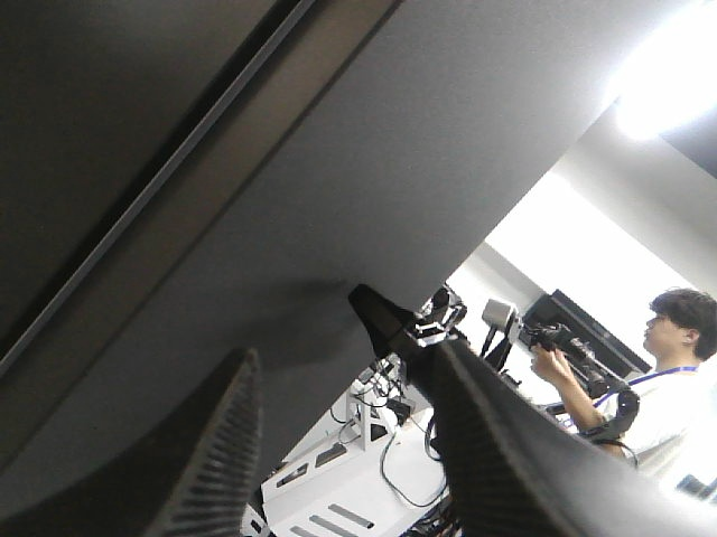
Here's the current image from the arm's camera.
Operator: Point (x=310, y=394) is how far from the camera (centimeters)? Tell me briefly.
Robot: Point (x=310, y=394) has a depth from the camera of 81.0 centimeters.
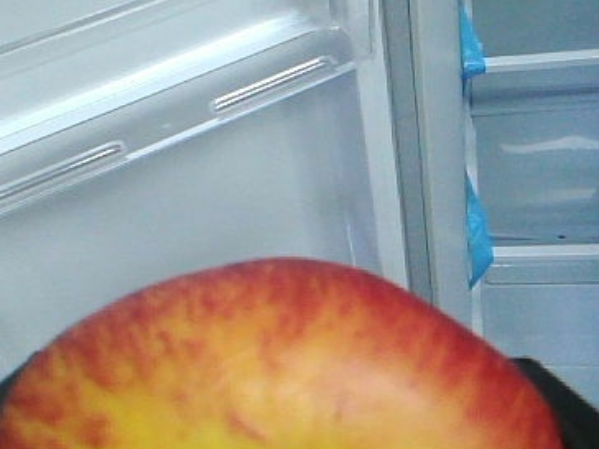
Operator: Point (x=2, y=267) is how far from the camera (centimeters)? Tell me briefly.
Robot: Point (x=2, y=267) has a depth from the camera of 51.1 centimeters.
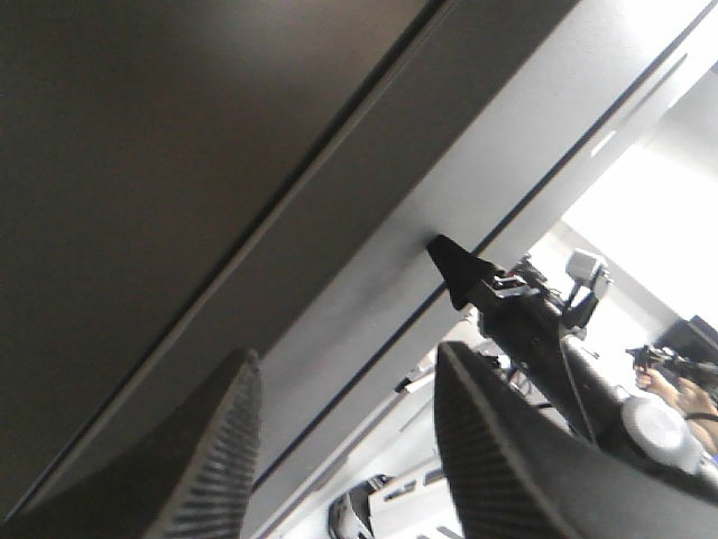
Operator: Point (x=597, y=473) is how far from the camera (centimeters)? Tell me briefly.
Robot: Point (x=597, y=473) has a depth from the camera of 7.2 centimeters.
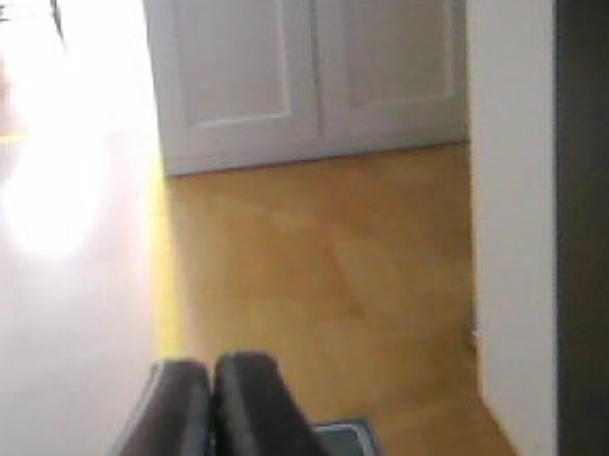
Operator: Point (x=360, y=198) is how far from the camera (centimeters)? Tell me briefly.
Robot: Point (x=360, y=198) has a depth from the camera of 263.3 centimeters.
